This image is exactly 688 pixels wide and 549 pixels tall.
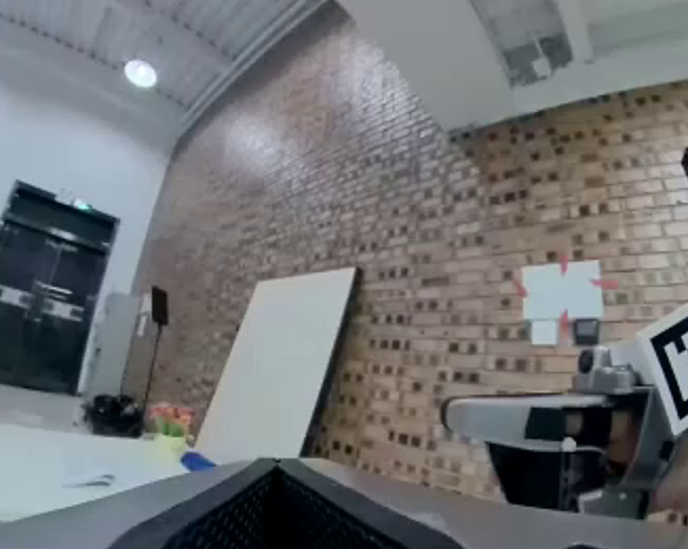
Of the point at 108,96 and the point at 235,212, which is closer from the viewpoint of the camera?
the point at 235,212

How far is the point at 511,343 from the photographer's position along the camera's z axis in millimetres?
1233

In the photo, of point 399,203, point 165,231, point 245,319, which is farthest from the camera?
point 165,231

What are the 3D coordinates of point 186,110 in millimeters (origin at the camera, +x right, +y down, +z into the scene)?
(-3206, -3618, 5958)

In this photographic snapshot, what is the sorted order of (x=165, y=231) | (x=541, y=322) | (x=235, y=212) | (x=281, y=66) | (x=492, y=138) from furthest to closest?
(x=165, y=231) > (x=281, y=66) > (x=235, y=212) > (x=492, y=138) > (x=541, y=322)

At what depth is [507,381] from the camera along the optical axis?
1191mm

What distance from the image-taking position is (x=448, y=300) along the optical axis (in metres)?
1.46

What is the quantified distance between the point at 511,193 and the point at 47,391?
6292 millimetres

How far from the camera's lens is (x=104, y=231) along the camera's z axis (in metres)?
4.65

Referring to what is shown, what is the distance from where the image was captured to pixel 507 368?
120.8cm

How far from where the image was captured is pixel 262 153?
3090 mm

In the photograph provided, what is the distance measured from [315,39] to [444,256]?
10.363 feet

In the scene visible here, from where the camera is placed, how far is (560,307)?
1162 millimetres

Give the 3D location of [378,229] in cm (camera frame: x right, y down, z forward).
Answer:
(20.1, -25.9, 185.5)

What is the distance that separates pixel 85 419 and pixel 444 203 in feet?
14.72

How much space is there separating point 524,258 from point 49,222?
6165 mm

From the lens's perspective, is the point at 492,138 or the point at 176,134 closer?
the point at 492,138

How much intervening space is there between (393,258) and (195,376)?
2.08 metres

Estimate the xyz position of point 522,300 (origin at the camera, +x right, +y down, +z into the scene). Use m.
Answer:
(0.723, 0.096, 1.261)

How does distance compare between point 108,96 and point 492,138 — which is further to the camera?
point 108,96

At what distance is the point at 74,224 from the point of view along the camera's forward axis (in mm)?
4233

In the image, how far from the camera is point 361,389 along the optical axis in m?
1.57

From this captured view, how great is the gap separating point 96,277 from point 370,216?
16.723ft
